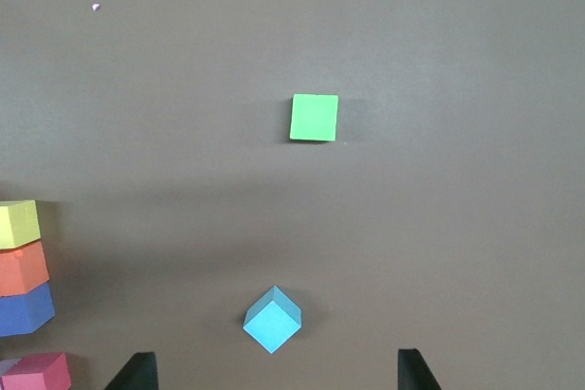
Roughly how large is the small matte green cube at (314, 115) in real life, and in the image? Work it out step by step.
Actual size ≈ 5.8 cm
Edges: (313, 140), (315, 95)
Apparent size = sqrt((315 - 313)^2 + (140 - 95)^2) = 45 px
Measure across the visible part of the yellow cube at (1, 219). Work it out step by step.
Actual size ≈ 6.3 cm
Edges: (0, 202), (3, 249)
Apparent size = sqrt((3 - 0)^2 + (249 - 202)^2) = 47 px
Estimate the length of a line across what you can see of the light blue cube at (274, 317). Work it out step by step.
Actual size ≈ 7.5 cm
Edges: (254, 338), (291, 301)
Apparent size = sqrt((291 - 254)^2 + (338 - 301)^2) = 52 px
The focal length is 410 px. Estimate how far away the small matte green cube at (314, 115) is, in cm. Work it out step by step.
Depth = focal length * actual size / apparent size = 410 * 5.8 / 45 = 52.8 cm
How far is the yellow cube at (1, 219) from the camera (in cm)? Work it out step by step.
Depth = focal length * actual size / apparent size = 410 * 6.3 / 47 = 55.0 cm
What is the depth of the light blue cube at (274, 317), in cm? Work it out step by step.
Depth = focal length * actual size / apparent size = 410 * 7.5 / 52 = 59.1 cm
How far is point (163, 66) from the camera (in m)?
0.574
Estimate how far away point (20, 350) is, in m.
0.647
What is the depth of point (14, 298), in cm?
56.7
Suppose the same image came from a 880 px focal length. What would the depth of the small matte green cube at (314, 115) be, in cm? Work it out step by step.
Depth = focal length * actual size / apparent size = 880 * 5.8 / 45 = 113.4 cm
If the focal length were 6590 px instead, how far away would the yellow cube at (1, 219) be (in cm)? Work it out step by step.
Depth = focal length * actual size / apparent size = 6590 * 6.3 / 47 = 883.3 cm
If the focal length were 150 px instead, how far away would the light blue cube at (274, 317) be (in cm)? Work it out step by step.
Depth = focal length * actual size / apparent size = 150 * 7.5 / 52 = 21.6 cm
